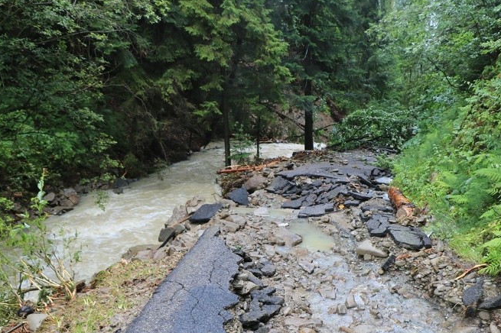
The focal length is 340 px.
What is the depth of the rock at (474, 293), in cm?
407.0
